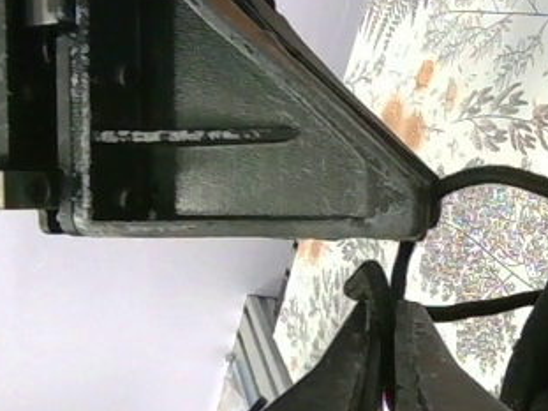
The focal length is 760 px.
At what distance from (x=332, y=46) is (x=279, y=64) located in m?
0.55

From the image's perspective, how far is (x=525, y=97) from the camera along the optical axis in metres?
0.37

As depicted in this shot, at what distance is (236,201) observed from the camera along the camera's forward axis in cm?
18.8

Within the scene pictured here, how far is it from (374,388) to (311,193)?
3.28 inches

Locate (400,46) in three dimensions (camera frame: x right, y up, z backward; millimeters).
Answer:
(90, 111, -531)

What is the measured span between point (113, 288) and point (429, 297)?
1.383 ft

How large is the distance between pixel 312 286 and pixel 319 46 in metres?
0.24

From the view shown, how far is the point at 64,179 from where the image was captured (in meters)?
0.20

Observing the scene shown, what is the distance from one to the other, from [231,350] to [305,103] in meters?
0.67

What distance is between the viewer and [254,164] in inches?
7.31

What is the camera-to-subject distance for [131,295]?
776 mm

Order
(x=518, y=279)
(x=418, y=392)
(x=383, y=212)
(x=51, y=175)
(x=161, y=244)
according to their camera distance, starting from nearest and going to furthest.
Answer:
(x=418, y=392) → (x=383, y=212) → (x=51, y=175) → (x=518, y=279) → (x=161, y=244)

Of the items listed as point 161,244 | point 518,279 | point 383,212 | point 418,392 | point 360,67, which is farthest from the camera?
point 161,244

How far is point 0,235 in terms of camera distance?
0.73m

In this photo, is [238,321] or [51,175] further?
[238,321]

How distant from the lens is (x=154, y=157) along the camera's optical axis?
19.8cm

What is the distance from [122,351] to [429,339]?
0.71 metres

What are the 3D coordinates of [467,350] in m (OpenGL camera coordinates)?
(0.098, -0.073, -0.375)

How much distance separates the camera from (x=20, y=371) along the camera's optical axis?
0.78 metres

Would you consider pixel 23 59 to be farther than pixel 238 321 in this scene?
No

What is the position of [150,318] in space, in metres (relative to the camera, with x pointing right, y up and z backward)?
(-0.120, -0.114, -0.789)

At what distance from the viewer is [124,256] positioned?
0.76 metres
